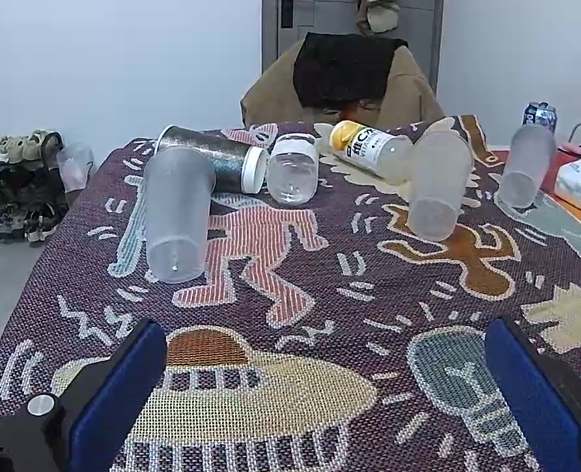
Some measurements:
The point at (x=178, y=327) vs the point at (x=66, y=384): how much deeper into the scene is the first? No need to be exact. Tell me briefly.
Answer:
Relative to the point at (x=66, y=384), the point at (x=178, y=327) is further back by 3 inches.
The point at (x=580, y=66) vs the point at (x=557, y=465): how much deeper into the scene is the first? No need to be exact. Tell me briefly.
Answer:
Relative to the point at (x=557, y=465), the point at (x=580, y=66) is further back by 34 inches.
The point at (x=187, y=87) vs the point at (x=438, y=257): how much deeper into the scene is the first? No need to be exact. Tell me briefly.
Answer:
Relative to the point at (x=438, y=257), the point at (x=187, y=87) is further back by 54 inches.
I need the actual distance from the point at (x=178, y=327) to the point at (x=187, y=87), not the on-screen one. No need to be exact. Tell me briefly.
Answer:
Measured point to point, the point at (x=178, y=327) and the point at (x=187, y=87) are 66 inches apart.
